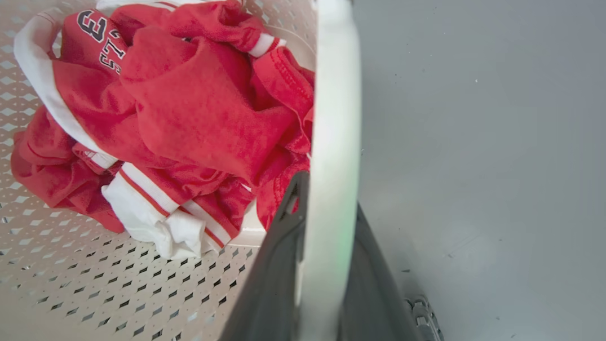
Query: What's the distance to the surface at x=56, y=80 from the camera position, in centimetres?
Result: 16.9 centimeters
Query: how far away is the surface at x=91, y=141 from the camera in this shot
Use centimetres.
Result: 17.5 centimeters
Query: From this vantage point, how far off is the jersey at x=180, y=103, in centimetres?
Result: 15.4 centimeters
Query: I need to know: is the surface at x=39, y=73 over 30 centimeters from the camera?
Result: No
